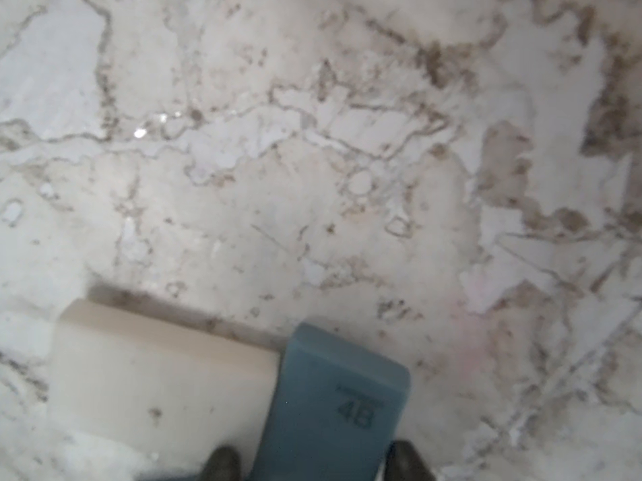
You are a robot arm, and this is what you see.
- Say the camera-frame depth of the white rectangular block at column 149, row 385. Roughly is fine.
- Depth: 9 cm.
